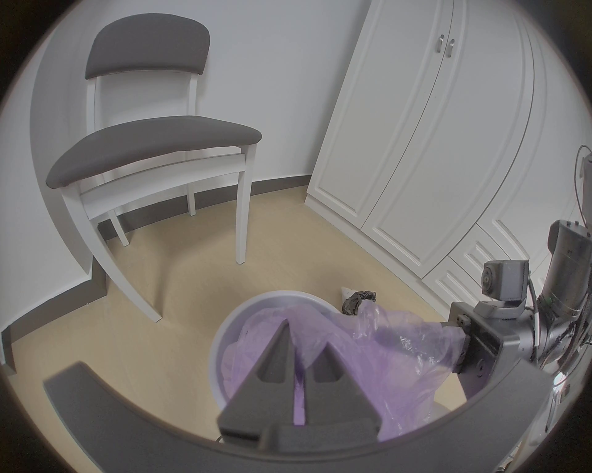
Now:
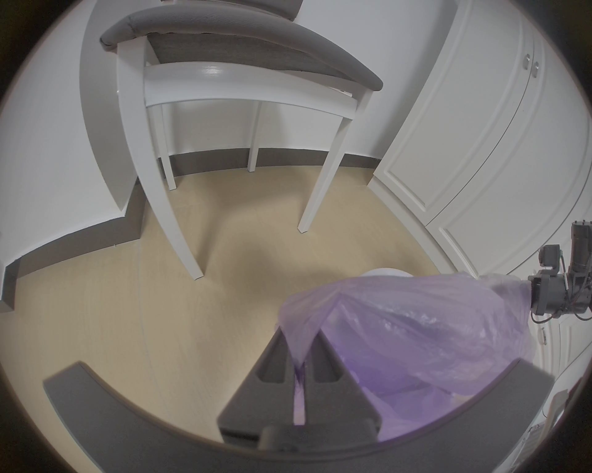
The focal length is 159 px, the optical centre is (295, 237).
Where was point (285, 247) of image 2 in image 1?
[226, 281]
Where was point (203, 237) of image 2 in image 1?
[157, 285]
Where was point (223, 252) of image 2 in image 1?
[175, 295]
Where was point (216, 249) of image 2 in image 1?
[169, 293]
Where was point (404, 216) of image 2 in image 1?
[340, 224]
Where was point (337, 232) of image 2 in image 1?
[274, 256]
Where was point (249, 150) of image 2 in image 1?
[186, 196]
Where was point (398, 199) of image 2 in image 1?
[332, 210]
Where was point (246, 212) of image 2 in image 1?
[190, 255]
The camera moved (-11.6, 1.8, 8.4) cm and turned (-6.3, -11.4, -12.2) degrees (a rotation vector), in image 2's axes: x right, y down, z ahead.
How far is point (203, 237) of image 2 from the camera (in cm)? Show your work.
Same point in image 1: (157, 285)
Lens distortion: too large to triangulate
Depth by eye ≈ 40.6 cm
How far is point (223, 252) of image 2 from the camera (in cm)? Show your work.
Same point in image 1: (175, 295)
Lens distortion: too large to triangulate
Depth by eye ≈ 39.8 cm
